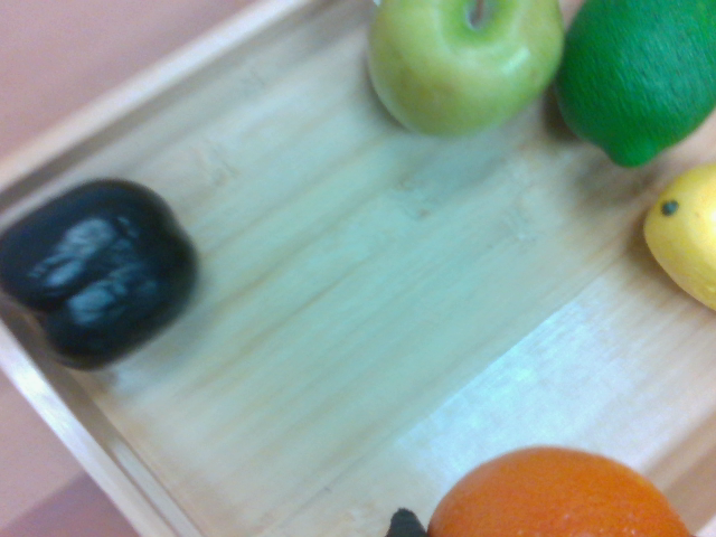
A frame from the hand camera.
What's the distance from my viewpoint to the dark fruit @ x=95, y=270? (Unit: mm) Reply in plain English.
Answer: Approximately 217mm.
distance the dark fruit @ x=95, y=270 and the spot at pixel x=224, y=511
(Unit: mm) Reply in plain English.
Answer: Roughly 103mm.
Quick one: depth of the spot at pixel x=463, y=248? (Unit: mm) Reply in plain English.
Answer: 279mm or so.
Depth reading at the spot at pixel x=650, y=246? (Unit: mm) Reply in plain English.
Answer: It's about 279mm away.
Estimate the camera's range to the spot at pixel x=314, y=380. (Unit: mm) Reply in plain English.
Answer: Maybe 264mm.
